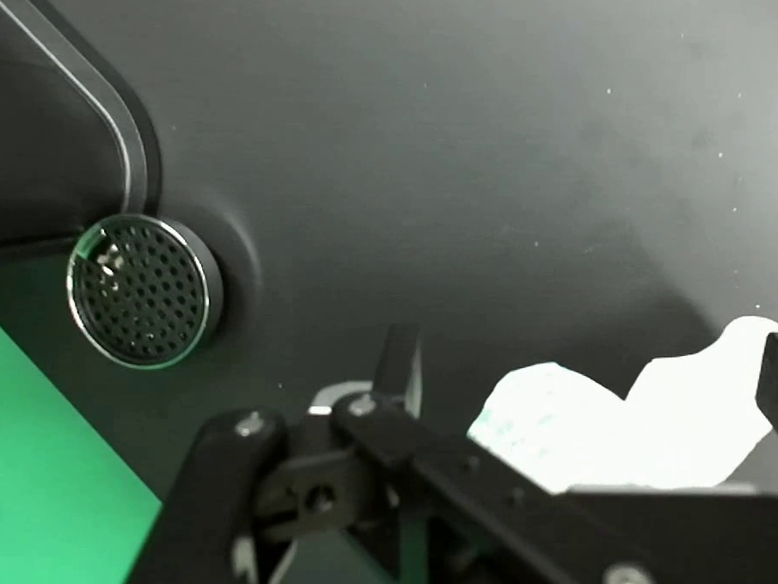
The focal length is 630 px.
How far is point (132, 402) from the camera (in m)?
0.412
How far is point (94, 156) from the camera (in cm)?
35.4
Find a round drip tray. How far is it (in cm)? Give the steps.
Pixel: (146, 290)
Edges: (87, 230), (197, 345)
Size in the image = √((197 - 87)² + (345 - 230)²) = 159 px
Actual size ≈ 8.9 cm
Depth = focal length · actual size / size in the image = 630 · 8.9 / 159 = 35.3 cm
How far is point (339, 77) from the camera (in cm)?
34.8
